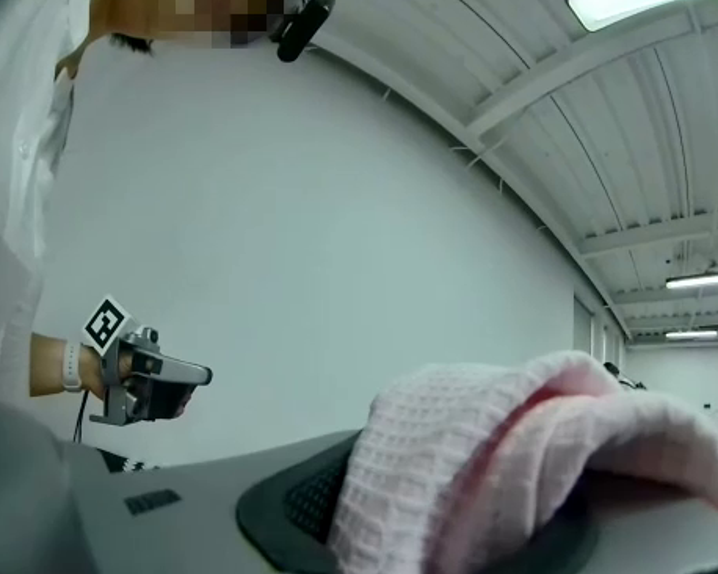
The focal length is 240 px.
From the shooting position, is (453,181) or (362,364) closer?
(362,364)

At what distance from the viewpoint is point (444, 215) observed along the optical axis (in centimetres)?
139.3

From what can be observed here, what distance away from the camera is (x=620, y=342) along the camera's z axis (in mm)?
3088

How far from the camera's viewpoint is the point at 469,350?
127.1 centimetres

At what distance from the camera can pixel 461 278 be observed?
1.350 meters

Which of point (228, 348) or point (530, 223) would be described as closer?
point (228, 348)

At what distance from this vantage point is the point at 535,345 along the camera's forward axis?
1.581 m

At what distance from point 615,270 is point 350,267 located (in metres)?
3.666

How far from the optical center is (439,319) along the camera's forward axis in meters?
1.224

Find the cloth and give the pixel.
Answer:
[458, 472]

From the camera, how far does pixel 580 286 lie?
2.281 metres

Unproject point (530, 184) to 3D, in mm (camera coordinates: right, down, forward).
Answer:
(1454, -973, 1696)

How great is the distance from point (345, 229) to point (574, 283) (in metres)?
2.890

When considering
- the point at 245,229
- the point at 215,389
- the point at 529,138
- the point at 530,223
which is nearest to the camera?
the point at 215,389

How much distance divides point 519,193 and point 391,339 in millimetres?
1669

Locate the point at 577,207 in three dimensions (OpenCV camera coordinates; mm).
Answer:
(2064, -872, 1682)

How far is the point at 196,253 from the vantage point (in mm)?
857

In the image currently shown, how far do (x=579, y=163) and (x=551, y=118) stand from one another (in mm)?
498
